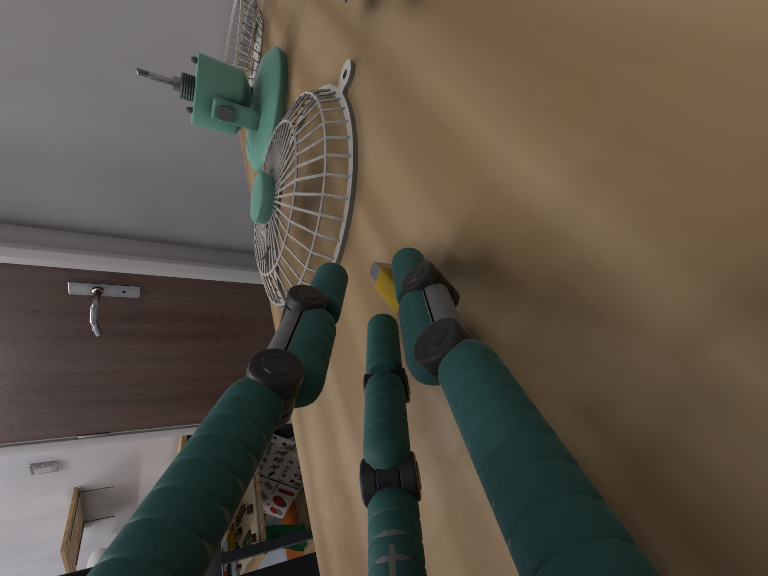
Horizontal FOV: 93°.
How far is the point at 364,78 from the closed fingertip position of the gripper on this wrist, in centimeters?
18.6

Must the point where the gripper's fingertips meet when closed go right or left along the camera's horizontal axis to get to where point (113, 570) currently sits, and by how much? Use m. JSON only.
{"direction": "left", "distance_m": 0.034}

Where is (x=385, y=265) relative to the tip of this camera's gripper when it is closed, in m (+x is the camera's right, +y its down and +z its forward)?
(0.005, -0.019, 0.034)

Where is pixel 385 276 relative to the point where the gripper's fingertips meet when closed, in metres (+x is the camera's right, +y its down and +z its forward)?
(0.005, -0.012, 0.018)

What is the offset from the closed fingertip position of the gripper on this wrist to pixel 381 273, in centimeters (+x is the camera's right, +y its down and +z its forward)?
(0.3, -1.4, 2.2)

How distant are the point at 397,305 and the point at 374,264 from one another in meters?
0.036

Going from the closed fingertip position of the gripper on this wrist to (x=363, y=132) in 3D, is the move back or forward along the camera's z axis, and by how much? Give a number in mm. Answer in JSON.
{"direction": "forward", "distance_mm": 91}

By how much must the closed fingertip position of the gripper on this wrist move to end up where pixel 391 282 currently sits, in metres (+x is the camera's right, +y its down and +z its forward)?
(0.008, -0.009, 0.013)

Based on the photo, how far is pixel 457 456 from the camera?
0.505 feet

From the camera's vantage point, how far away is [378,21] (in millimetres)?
252

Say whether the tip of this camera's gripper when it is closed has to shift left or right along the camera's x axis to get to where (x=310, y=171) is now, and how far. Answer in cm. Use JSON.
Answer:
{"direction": "left", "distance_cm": 6.7}

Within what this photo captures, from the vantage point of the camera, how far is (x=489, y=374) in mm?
75

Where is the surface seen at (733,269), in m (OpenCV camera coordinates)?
(0.081, -0.004, 0.084)

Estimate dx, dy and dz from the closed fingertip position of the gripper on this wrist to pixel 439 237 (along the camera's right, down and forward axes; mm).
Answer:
(31, -31, 9)

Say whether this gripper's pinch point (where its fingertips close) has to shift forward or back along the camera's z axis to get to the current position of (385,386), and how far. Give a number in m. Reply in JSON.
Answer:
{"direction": "back", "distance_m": 0.030}

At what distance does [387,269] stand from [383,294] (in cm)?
1.4

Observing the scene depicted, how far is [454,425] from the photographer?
157 mm

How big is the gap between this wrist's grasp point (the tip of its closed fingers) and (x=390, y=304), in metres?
0.014

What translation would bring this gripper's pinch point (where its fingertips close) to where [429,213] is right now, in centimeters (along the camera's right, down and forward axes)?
(2.8, -4.4, 1.7)

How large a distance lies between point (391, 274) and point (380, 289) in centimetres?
1.0
